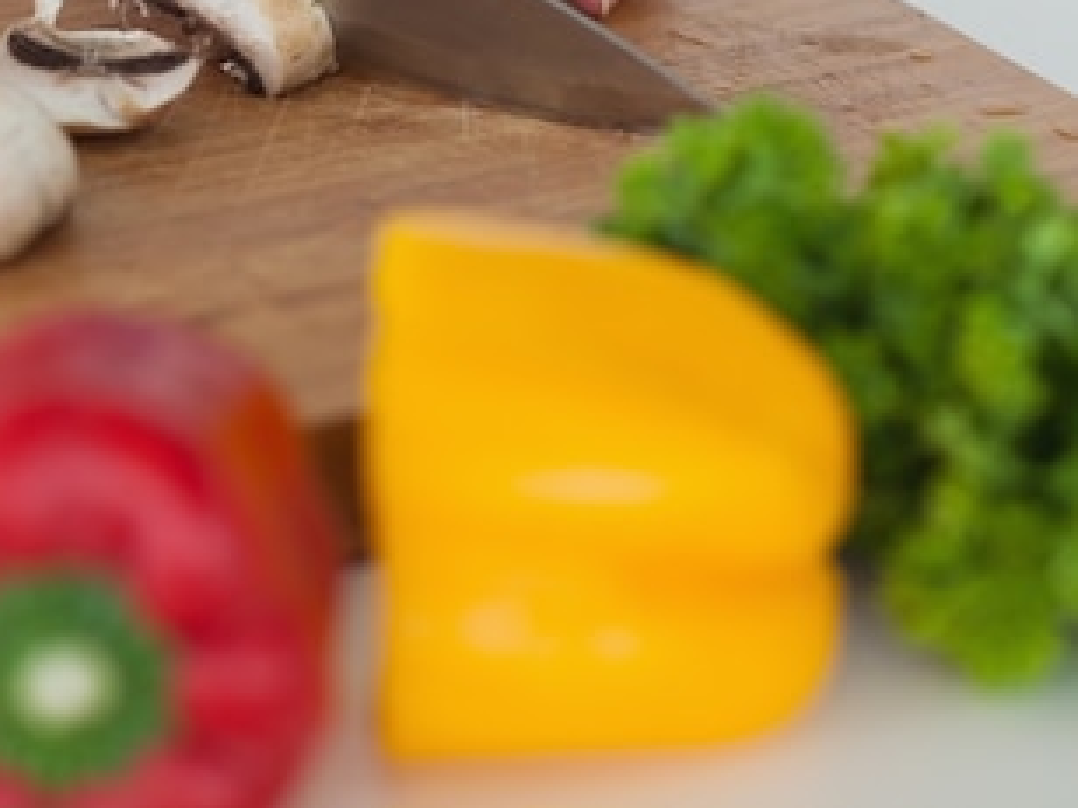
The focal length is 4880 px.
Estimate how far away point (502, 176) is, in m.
0.930
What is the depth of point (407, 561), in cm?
76.0
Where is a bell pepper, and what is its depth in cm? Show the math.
Position in the image: (589, 498)
Endpoints: (477, 218), (694, 743)
Span in pixels = sqrt((694 - 477)^2 + (743 - 218)^2) = 568 px
Physical span ≈ 8.8 cm
Distance from the camera = focal length * physical span / span in pixels = 4880 * 8.8 / 568 = 75.6 cm
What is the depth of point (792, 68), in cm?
98.4
